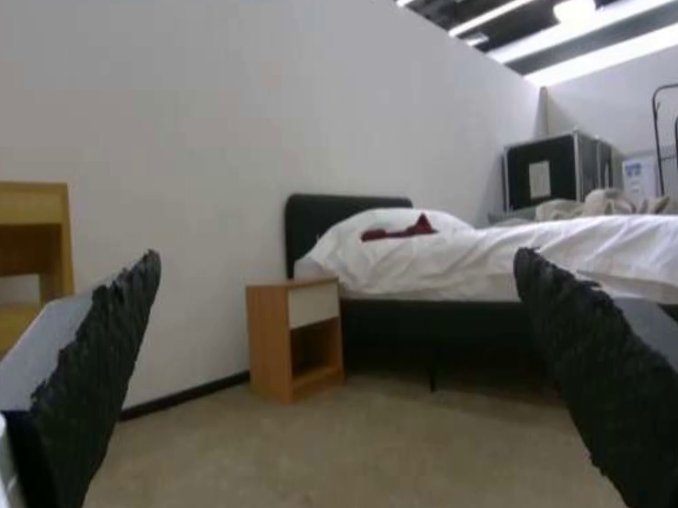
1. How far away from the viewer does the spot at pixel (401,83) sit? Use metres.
Maybe 3.576 m.
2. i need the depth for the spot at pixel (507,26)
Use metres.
The camera is 6.690 m from the spot at pixel (507,26).
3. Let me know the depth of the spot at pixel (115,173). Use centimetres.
Its depth is about 194.3 cm.
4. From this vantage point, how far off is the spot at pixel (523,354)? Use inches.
About 72.2 in from the camera.
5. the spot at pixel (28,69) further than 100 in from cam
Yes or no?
No.
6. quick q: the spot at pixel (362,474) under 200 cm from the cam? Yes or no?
Yes.
